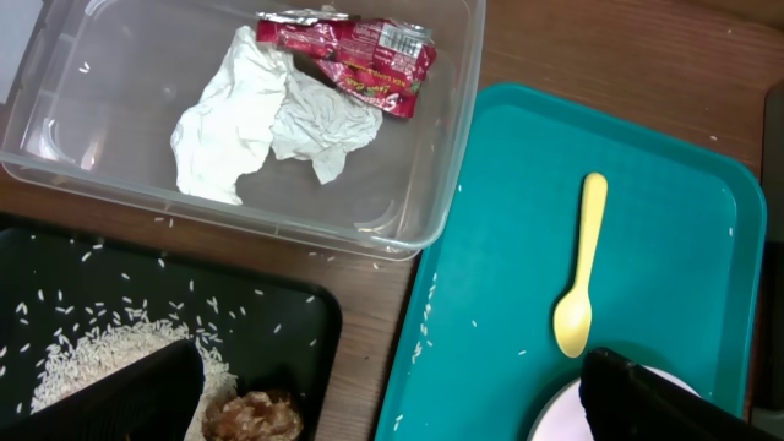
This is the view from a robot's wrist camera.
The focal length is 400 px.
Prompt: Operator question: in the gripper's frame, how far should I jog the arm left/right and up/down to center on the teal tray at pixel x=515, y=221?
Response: right: 4.2 in; down: 3.1 in

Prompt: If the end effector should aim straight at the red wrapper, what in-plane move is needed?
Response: left: 1.1 in; up: 2.2 in

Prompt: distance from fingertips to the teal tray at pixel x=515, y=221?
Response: 10.8 in

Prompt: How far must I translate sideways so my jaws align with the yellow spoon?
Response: right: 6.2 in

